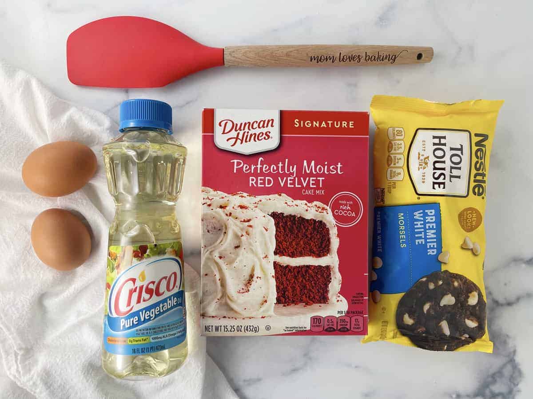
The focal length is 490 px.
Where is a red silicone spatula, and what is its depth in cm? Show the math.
Position in the image: (189, 56)
Endpoints: (66, 53), (431, 56)
Size in the image = √((431 - 66)² + (56 - 53)²) = 365 px
Physical size ≈ 31.9 cm
Depth = focal length × physical size / size in the image = 490 × 31.9 / 365 = 42.8 cm
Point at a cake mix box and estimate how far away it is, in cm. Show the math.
Position in the image: (284, 221)
Endpoints: (284, 111), (285, 333)
Size in the image = √((285 - 284)² + (333 - 111)²) = 222 px
Physical size ≈ 18.1 cm
Depth = focal length × physical size / size in the image = 490 × 18.1 / 222 = 40.0 cm
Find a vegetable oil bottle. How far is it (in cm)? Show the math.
Position in the image: (144, 245)
Endpoints: (144, 377), (146, 101)
Size in the image = √((146 - 144)² + (377 - 101)²) = 276 px
Physical size ≈ 21.5 cm
Depth = focal length × physical size / size in the image = 490 × 21.5 / 276 = 38.2 cm
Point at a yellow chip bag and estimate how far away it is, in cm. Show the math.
Position in the image: (431, 223)
Endpoints: (429, 349), (431, 102)
Size in the image = √((431 - 429)² + (349 - 102)²) = 247 px
Physical size ≈ 20.7 cm
Depth = focal length × physical size / size in the image = 490 × 20.7 / 247 = 41.1 cm
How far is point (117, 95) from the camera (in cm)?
44.4
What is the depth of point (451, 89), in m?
0.452
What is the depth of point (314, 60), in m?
0.430
